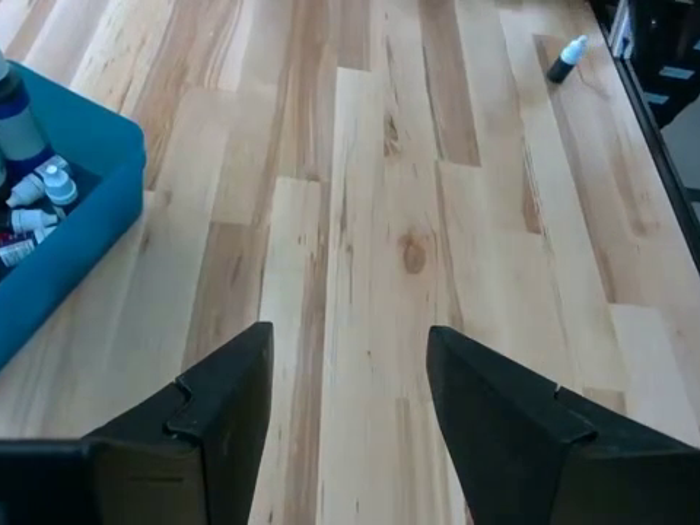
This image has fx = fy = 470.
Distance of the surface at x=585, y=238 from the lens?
Approximately 42.3 cm
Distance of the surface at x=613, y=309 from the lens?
Approximately 38.9 cm
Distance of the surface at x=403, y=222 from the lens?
Approximately 38.7 cm
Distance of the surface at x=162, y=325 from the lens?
Approximately 30.0 cm
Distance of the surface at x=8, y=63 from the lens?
Approximately 27.1 cm
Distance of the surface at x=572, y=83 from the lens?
Approximately 54.3 cm
